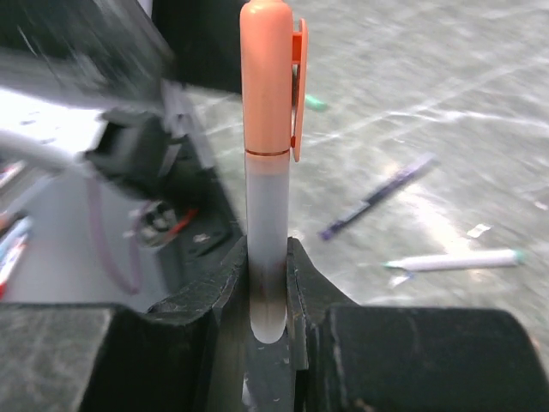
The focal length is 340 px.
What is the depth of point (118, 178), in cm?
34.9
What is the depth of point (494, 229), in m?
0.296
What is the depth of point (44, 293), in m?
0.539
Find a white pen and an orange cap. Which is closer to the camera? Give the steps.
White pen: at (496, 257), depth ≈ 28.0 cm
Orange cap: at (271, 47), depth ≈ 8.4 cm
Depths: 8.4 < 28.0
Answer: orange cap
